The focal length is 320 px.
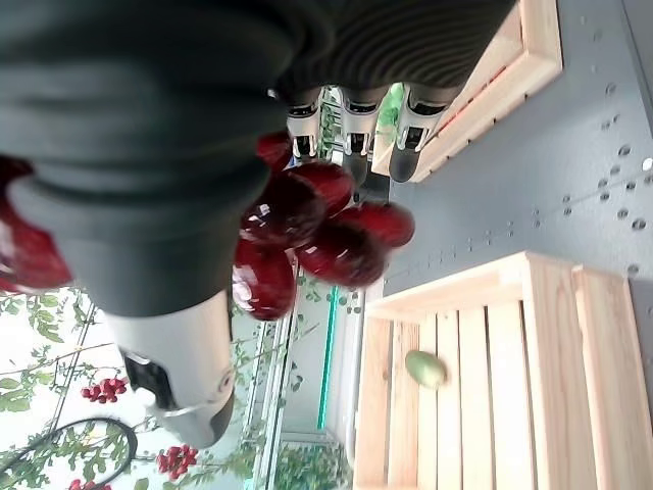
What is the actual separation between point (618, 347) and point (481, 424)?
19.5 centimetres

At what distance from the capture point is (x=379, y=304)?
0.587m

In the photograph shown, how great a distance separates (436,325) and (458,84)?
21.07 inches

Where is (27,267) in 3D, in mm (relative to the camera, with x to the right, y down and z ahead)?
(-82, 2, 93)

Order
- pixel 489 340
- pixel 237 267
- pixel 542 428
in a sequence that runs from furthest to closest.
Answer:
pixel 489 340
pixel 542 428
pixel 237 267

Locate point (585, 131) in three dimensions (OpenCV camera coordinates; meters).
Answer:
(0.355, -0.167, 0.415)

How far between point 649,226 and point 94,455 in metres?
1.226

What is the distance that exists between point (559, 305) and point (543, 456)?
13.6 cm

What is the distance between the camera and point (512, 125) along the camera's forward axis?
52.7cm

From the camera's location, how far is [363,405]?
22.42 inches

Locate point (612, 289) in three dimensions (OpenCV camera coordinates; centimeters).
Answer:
(31.3, 3.0, 33.2)

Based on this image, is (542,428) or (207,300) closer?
(207,300)

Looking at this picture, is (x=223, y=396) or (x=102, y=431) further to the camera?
(x=102, y=431)

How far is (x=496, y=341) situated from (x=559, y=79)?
387 millimetres

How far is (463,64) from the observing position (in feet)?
0.300

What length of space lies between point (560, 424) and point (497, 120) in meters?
0.488

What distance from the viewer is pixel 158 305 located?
0.066 meters

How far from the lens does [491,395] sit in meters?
0.430

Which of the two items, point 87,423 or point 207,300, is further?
point 87,423

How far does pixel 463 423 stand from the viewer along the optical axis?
46.6 centimetres

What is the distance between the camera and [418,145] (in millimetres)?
164

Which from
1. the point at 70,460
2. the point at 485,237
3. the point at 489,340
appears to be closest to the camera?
the point at 489,340

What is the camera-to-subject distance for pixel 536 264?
31.7 cm
